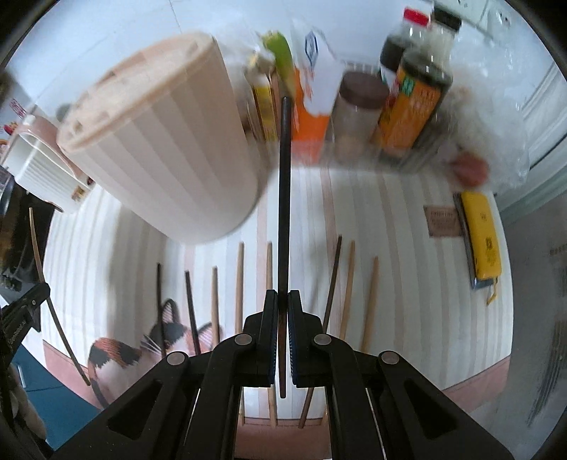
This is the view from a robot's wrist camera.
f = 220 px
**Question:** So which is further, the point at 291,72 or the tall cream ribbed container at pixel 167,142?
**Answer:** the point at 291,72

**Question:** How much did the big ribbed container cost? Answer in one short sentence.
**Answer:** I can't tell its price from the photo.

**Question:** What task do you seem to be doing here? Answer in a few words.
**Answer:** Picking up or arranging chopsticks

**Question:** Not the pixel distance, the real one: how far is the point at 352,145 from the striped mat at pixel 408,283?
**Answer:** roughly 19.4cm

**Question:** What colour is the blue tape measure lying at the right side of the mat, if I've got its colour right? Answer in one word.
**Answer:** Yellow

